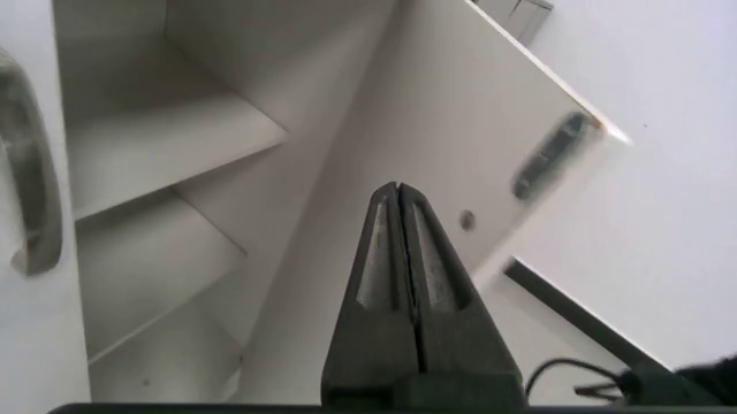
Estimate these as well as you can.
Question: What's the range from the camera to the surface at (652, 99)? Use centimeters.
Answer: 92.0cm

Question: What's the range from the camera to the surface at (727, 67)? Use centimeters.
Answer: 83.5cm

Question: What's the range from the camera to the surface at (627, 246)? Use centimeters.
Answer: 107.2cm

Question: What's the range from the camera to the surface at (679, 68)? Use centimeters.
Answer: 87.5cm

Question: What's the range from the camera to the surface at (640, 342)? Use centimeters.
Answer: 115.2cm

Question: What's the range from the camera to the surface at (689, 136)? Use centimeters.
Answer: 91.2cm

